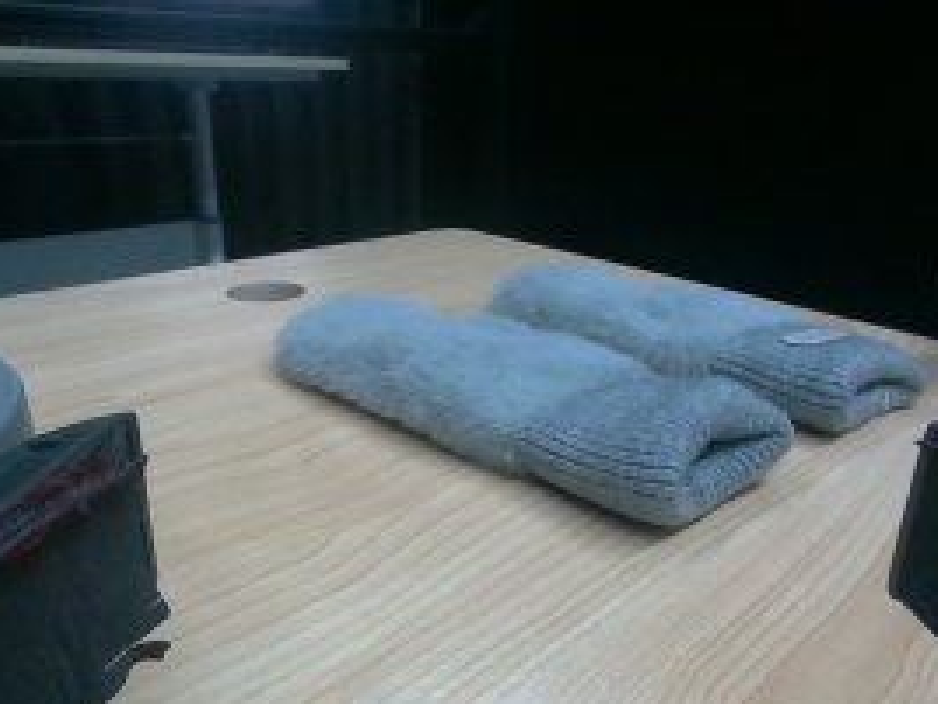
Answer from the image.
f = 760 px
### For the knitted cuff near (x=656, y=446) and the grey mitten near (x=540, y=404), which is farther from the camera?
the grey mitten

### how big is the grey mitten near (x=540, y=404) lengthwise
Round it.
21 centimeters

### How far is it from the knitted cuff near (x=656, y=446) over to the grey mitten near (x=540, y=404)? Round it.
5 centimeters

